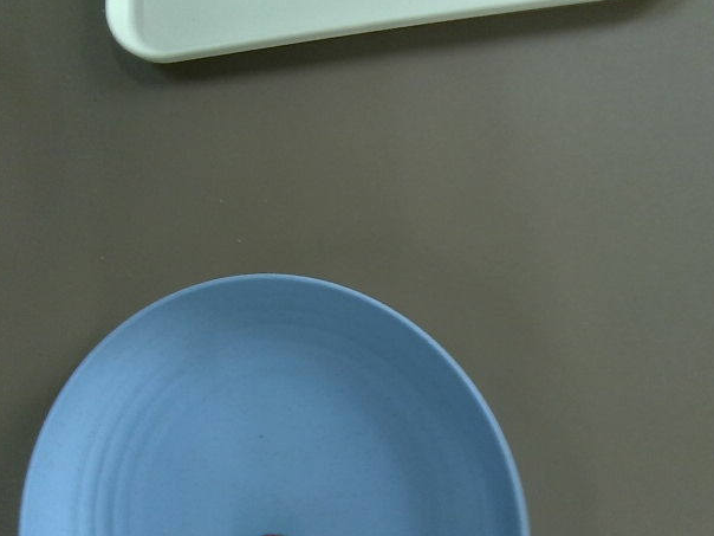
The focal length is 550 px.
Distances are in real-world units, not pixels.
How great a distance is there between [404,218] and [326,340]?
2.70 inches

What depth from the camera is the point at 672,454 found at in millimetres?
231

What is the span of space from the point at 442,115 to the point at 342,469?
17.3 centimetres

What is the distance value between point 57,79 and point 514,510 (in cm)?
31.6

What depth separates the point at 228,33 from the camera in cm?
28.8

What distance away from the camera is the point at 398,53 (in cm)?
27.2

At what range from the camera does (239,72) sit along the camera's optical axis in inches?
11.22

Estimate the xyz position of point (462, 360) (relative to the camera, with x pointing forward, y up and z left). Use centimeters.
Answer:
(24.9, -4.2, -4.8)

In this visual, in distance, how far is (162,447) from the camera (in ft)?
0.857

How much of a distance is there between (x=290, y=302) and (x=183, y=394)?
0.071 m

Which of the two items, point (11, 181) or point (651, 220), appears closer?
point (651, 220)

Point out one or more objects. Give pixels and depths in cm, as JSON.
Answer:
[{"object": "plate", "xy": [270, 415], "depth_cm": 25.6}]

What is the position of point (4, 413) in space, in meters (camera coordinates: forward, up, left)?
(0.282, -0.076, 0.184)

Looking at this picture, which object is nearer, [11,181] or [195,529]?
[195,529]

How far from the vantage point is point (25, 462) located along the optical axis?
0.277 meters

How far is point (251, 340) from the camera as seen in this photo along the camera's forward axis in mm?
257

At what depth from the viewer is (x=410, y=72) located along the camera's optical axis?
0.270 metres

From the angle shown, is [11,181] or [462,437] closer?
[462,437]
